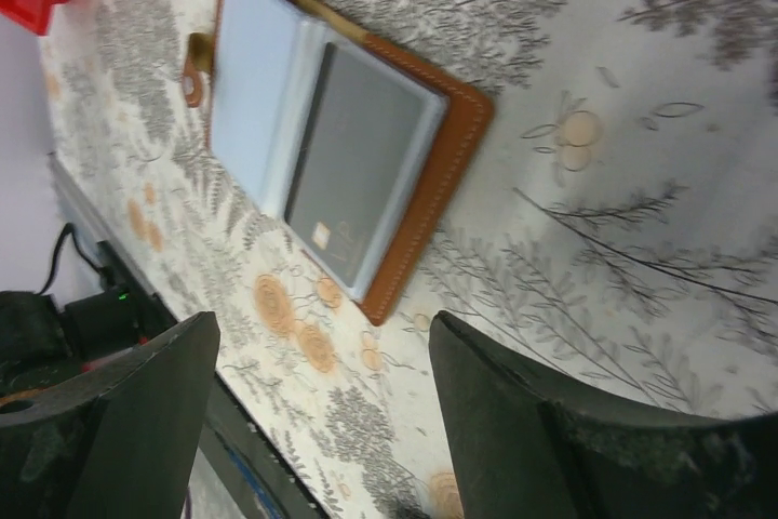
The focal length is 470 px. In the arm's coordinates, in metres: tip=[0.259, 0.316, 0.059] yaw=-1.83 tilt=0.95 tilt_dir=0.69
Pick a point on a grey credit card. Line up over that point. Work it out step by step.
Grey credit card: at (375, 116)
Where the gripper would land: (427, 276)
Gap right in the picture ≈ -0.020 m
Gap up in the picture ≈ 0.059 m
Picture right, in the arm's axes = (cos(yaw), sin(yaw)) = (cos(-1.83), sin(-1.83)) = (-0.256, -0.967)
Picture up, in the arm's axes = (-sin(yaw), cos(yaw)) = (0.967, -0.256)
Move = gap right × picture right + gap up × picture up = -0.020 × (-0.256, -0.967) + 0.059 × (0.967, -0.256) = (0.062, 0.004) m
New position = tip + move = (0.259, 0.316) + (0.062, 0.004) = (0.321, 0.320) m
Distance to move = √(0.062² + 0.004²) = 0.062 m
Lined up before moving (within 0.02 m)? 0.062 ≥ 0.02, so no
